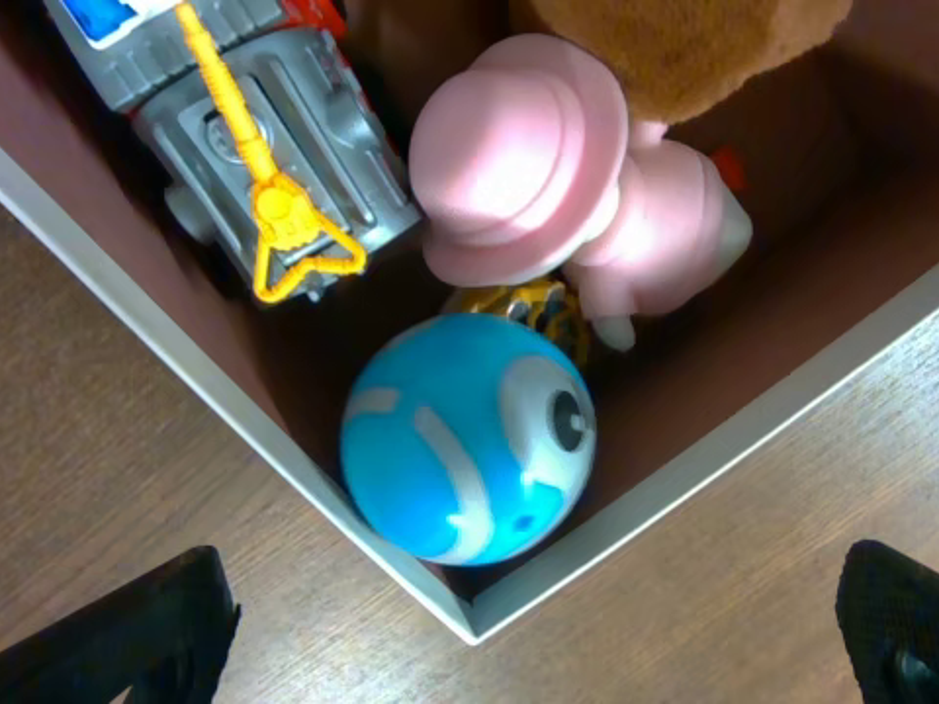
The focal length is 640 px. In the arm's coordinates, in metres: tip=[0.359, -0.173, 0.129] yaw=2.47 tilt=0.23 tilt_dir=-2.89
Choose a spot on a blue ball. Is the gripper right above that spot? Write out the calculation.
Blue ball: pixel (468, 439)
Spot straight below the gripper: (513, 467)
Gap right in the picture ≈ -0.009 m
Gap up in the picture ≈ 0.006 m
Picture right, in the arm's axes = (cos(yaw), sin(yaw)) = (cos(2.47), sin(2.47)) = (-0.783, 0.622)
Picture up, in the arm's axes = (-sin(yaw), cos(yaw)) = (-0.622, -0.783)
Move = gap right × picture right + gap up × picture up = -0.009 × (-0.783, 0.622) + 0.006 × (-0.622, -0.783) = (0.003, -0.010) m
New position = tip + move = (0.359, -0.173) + (0.003, -0.010) = (0.362, -0.183) m
Length of the move = √(0.003² + (-0.010)²) = 0.010 m
Lined up (within 0.02 m)? 0.010 < 0.02, so yes
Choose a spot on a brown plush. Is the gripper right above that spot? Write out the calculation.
Brown plush: pixel (685, 47)
Spot straight below the gripper: (513, 467)
Gap right in the picture ≈ 0.045 m
Gap up in the picture ≈ 0.087 m
Picture right, in the arm's axes = (cos(yaw), sin(yaw)) = (cos(2.47), sin(2.47)) = (-0.783, 0.622)
Picture up, in the arm's axes = (-sin(yaw), cos(yaw)) = (-0.622, -0.783)
Move = gap right × picture right + gap up × picture up = 0.045 × (-0.783, 0.622) + 0.087 × (-0.622, -0.783) = (-0.089, -0.040) m
New position = tip + move = (0.359, -0.173) + (-0.089, -0.040) = (0.270, -0.213) m
Length of the move = √((-0.089)² + (-0.040)²) = 0.098 m
Lined up (within 0.02 m)? 0.098 ≥ 0.02, so no
